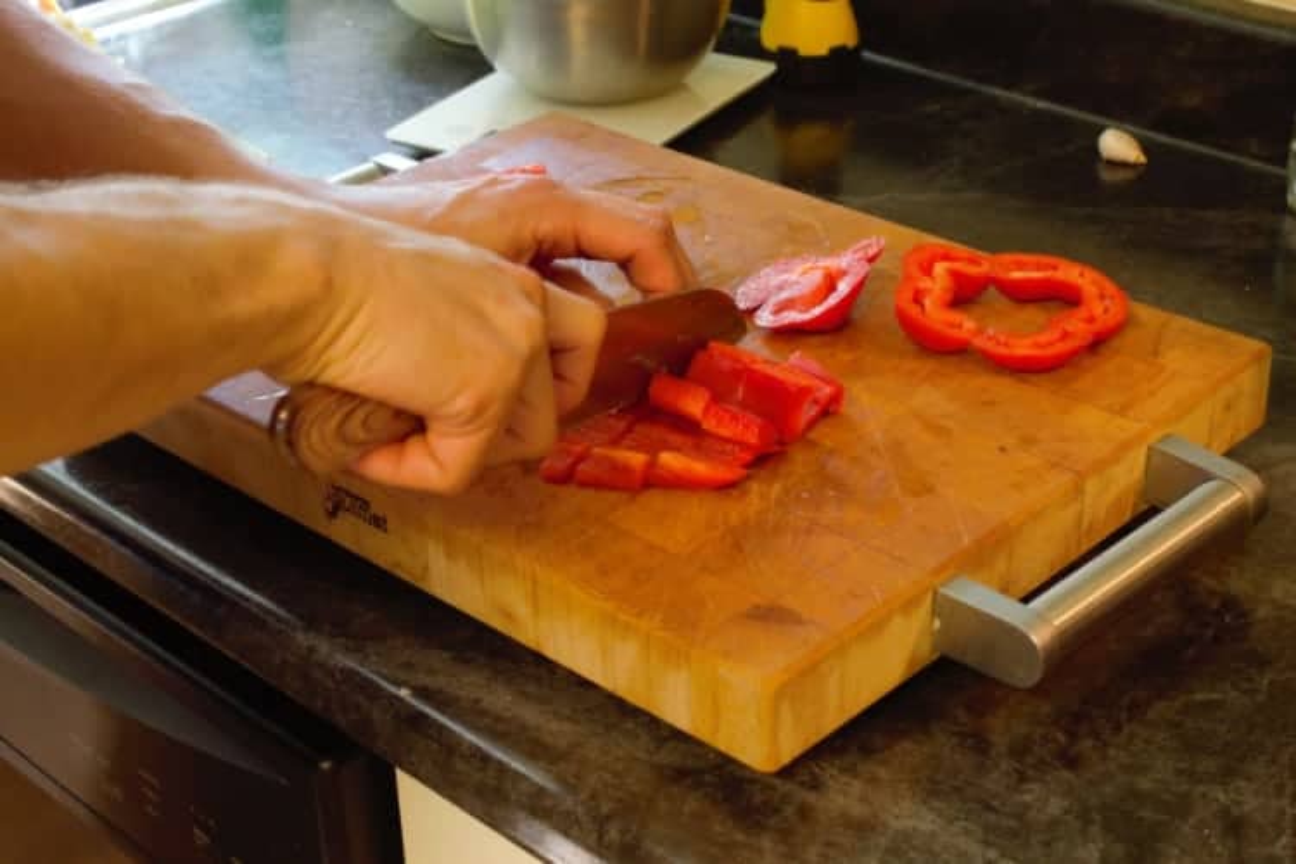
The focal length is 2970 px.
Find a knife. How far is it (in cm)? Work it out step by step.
Location: (612, 386)
Edge pixels: (277, 444), (743, 320)
Apparent span = √((743 - 277)² + (444 - 320)²) = 482 px
Actual span ≈ 17.5 cm
Depth = focal length · actual span / apparent span = 2970 · 17.5 / 482 = 107.8 cm
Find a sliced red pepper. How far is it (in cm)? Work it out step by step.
Location: (1016, 284)
Edge pixels: (895, 292), (1125, 317)
Apparent span = √((1125 - 895)² + (317 - 292)²) = 231 px
Actual span ≈ 8.9 cm
Depth = focal length · actual span / apparent span = 2970 · 8.9 / 231 = 114.4 cm
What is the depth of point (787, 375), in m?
1.075
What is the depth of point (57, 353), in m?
0.890
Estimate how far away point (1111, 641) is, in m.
1.034
